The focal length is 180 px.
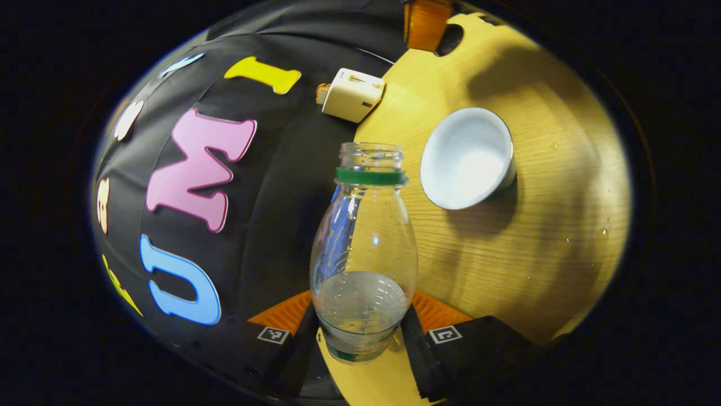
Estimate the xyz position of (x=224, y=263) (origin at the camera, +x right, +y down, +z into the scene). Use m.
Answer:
(-0.357, 0.174, 0.353)

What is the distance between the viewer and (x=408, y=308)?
3.39 inches

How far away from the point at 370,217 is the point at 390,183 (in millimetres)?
19

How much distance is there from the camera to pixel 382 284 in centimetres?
7.7

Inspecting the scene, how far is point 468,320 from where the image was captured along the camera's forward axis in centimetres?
6.3

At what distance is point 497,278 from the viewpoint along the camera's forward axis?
0.09 metres

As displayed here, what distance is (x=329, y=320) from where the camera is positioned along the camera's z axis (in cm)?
8.0

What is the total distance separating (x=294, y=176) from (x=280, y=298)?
403mm

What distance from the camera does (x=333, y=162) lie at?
515 mm

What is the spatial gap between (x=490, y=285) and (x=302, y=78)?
2.379ft

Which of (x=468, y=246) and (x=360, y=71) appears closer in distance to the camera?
(x=468, y=246)

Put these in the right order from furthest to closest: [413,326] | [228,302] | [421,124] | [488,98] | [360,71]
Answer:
[360,71]
[228,302]
[421,124]
[488,98]
[413,326]

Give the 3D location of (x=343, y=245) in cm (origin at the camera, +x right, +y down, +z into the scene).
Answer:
(-0.7, 2.0, 7.7)

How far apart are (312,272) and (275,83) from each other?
2.059 ft

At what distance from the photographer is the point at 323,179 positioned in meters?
0.50

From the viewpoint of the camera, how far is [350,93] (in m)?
0.37

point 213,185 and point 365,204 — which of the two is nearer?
point 365,204

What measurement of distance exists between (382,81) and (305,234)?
1.678ft

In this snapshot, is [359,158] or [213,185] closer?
[359,158]

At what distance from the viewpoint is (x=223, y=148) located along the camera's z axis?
349 millimetres

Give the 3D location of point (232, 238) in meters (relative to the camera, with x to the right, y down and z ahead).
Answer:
(-0.326, 0.097, 0.370)

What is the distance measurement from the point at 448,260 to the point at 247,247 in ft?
1.48

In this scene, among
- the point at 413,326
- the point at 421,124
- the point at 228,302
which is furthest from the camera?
the point at 228,302
